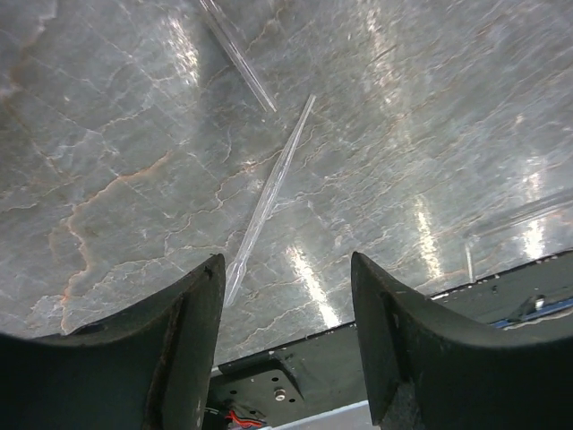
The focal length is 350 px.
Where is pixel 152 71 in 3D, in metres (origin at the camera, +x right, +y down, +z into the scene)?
(-0.066, -0.068, 0.165)

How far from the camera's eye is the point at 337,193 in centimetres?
21.3

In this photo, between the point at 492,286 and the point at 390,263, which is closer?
the point at 390,263

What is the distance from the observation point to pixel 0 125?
17.2 cm

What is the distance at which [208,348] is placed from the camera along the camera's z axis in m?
0.116

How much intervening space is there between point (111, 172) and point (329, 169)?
0.399 ft

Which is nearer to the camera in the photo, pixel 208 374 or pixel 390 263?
pixel 208 374

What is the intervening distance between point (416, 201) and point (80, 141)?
0.195 meters

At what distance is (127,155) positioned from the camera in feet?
0.613

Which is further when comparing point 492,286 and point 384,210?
point 492,286

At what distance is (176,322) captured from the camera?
85 mm

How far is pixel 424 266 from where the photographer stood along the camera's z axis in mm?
256

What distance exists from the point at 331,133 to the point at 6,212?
19.0 centimetres

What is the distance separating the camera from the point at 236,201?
0.686 ft

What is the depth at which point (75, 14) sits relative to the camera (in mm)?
149

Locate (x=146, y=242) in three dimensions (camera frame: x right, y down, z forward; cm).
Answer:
(-9.1, 1.6, 22.0)

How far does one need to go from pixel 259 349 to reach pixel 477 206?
0.658 feet

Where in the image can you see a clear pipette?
(269, 198)
